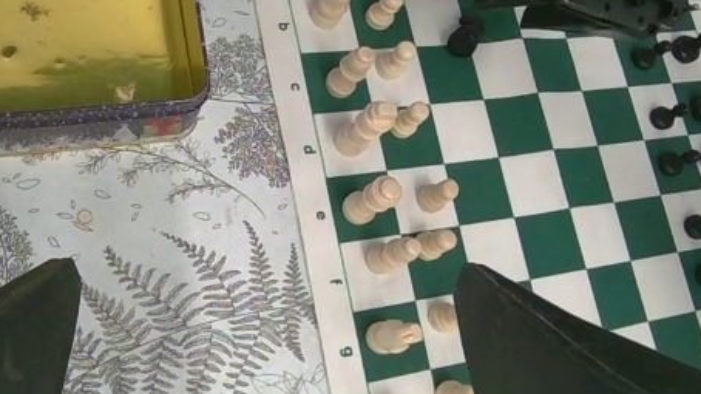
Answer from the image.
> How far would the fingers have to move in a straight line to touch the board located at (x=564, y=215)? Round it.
I'd put it at 30 centimetres.
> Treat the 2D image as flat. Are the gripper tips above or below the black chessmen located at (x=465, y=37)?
In the 2D image, the gripper tips are below the black chessmen located at (x=465, y=37).
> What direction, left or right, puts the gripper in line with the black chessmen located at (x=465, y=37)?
From what I can see, right.
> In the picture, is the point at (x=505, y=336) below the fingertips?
Yes.
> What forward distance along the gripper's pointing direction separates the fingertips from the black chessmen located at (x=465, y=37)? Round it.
Roughly 25 centimetres.
